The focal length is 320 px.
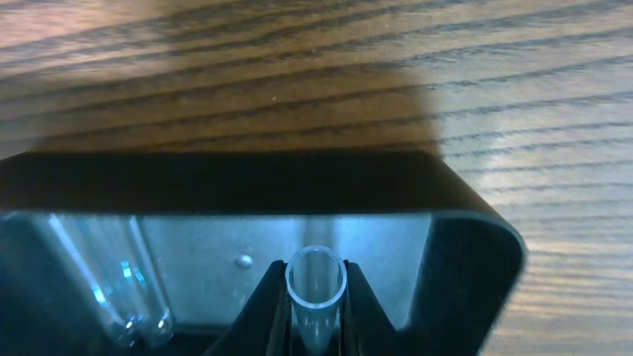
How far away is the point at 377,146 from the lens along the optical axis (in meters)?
0.12

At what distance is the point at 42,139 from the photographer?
0.386 feet

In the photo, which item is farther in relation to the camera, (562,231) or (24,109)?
(562,231)

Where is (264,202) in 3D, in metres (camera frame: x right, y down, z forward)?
(-0.012, 0.005, 0.078)

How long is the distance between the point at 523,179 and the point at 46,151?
178mm

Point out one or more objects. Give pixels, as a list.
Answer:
- clear test tube (316,275)

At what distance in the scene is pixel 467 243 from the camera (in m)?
0.11

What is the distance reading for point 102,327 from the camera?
0.17 metres

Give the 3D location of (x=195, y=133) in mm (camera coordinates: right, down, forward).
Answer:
(-42, -17, 114)

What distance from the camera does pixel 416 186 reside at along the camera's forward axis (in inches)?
3.44

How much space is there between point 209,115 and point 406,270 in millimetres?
107

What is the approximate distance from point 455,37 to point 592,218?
98mm

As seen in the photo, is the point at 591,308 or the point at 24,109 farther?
the point at 591,308

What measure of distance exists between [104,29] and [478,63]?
0.12 metres

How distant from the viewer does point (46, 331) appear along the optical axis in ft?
0.47

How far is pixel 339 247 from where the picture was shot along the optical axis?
14.1 centimetres

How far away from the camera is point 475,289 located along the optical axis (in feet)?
0.36

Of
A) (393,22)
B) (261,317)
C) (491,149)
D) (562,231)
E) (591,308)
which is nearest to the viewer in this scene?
(261,317)
